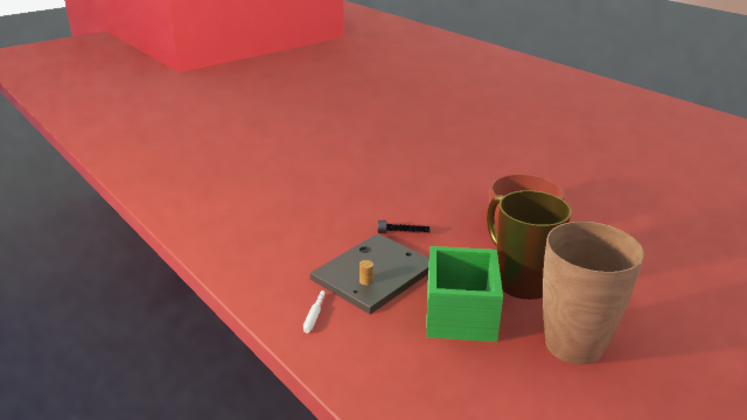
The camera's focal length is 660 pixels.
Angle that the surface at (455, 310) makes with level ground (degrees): 90
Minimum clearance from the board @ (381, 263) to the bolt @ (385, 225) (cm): 1.0
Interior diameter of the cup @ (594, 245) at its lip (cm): 9.0
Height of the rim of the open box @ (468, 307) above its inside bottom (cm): 5.4
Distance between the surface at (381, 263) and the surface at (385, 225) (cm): 8.4
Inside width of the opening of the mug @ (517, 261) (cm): 7.8
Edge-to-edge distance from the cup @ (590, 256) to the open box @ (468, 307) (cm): 4.1
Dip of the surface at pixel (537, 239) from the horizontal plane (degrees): 87
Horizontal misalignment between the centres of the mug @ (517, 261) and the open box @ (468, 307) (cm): 10.6
